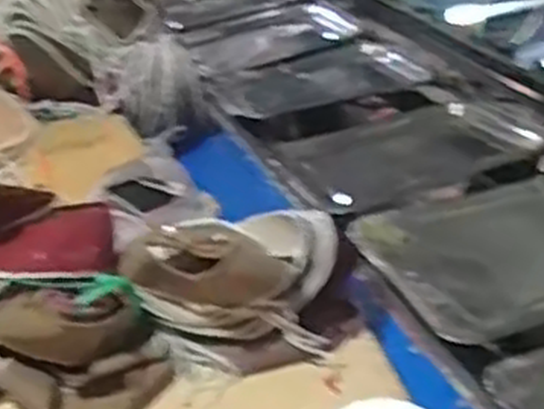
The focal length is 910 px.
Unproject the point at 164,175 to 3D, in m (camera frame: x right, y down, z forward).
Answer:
(-0.147, -0.040, 1.237)

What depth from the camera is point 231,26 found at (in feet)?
7.17

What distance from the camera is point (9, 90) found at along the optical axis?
1.45m

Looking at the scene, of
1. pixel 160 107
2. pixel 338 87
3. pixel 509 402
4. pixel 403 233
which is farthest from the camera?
pixel 338 87

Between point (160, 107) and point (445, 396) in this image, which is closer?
point (445, 396)

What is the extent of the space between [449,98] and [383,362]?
2.365 ft

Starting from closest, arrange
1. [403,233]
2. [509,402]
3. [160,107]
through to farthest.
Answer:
[509,402], [403,233], [160,107]

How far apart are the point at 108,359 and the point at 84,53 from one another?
606 millimetres

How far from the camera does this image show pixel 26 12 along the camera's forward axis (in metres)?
1.36

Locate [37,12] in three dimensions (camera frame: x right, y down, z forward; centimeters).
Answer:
(-35.9, -29.3, 135.7)

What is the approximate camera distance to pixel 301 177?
137.4 centimetres

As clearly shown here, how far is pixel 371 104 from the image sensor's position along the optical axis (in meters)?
1.68

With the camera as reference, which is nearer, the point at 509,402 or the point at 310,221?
the point at 509,402

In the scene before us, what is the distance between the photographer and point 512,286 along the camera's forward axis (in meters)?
1.11

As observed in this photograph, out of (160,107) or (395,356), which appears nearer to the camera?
(395,356)

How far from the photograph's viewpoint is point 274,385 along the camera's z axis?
0.91 meters

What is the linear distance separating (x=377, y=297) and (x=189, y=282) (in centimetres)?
27.1

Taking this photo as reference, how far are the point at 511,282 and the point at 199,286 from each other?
41.8 centimetres

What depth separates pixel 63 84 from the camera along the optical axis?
1.46 m

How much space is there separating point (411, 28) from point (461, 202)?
1.07m

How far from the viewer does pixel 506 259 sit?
1138mm

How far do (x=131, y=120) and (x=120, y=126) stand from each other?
0.204ft

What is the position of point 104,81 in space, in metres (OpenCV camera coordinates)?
(-0.266, -0.195, 1.413)
